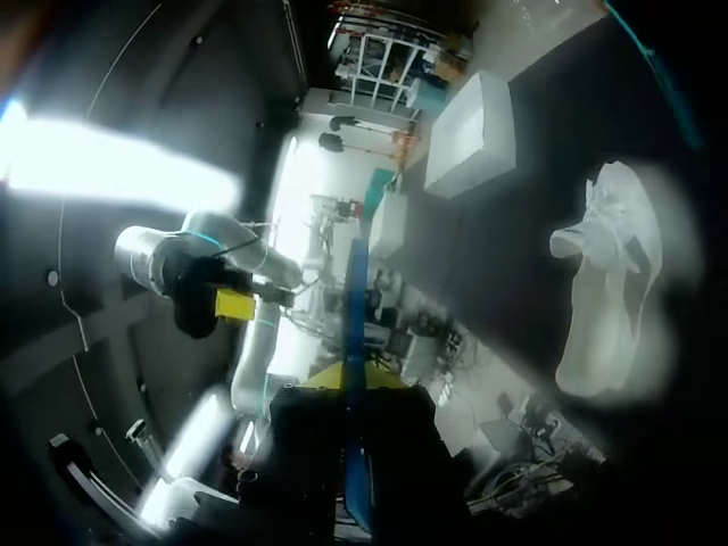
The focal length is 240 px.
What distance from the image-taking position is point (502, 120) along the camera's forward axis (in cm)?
40.8

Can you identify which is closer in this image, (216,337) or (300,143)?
(216,337)

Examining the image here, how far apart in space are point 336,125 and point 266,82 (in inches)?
69.26

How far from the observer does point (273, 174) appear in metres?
4.452

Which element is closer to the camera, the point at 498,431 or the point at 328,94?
the point at 498,431

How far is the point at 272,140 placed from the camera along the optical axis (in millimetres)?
4335

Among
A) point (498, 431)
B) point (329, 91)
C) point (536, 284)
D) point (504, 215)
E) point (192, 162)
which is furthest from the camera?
point (329, 91)

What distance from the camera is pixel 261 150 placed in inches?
170.93

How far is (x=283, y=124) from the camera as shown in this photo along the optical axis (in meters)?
4.307

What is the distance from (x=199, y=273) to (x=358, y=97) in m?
5.491

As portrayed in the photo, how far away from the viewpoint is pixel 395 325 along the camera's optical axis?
94.55 inches

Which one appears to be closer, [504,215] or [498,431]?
[504,215]

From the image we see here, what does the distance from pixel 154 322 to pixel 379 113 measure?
5500mm

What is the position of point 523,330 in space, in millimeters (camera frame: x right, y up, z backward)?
(305, -102, -353)

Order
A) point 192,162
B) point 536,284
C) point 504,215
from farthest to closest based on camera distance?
point 192,162, point 504,215, point 536,284

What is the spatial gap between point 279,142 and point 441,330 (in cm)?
469.0

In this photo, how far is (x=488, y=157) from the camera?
1.421 feet

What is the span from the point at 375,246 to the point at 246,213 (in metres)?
4.031

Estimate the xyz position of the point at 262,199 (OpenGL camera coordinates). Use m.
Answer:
(-1.932, 1.534, -4.499)

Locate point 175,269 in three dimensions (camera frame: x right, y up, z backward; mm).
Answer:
(-240, 7, -254)

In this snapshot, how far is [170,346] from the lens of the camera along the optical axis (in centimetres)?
252.4

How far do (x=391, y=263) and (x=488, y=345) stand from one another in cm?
107.3

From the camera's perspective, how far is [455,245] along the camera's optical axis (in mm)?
697
